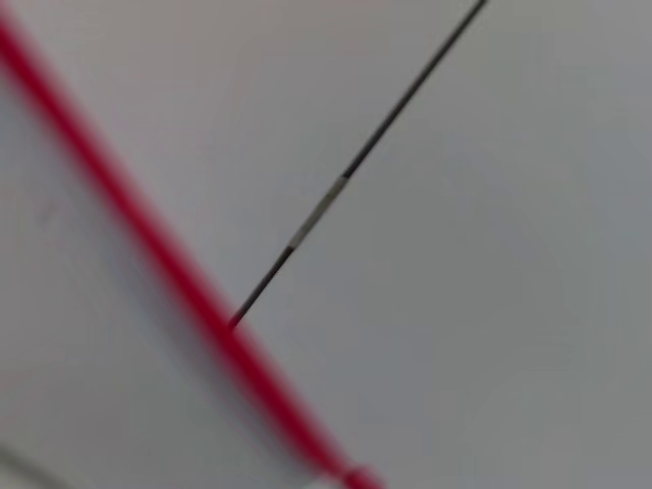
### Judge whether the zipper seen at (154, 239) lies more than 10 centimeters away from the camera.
yes

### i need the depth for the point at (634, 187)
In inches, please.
Maybe 9.7 inches.

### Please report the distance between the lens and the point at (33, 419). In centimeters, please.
Somewhere near 32.0 centimeters.

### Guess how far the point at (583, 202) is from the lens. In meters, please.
0.252 meters, roughly.

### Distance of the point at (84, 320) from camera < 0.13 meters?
no

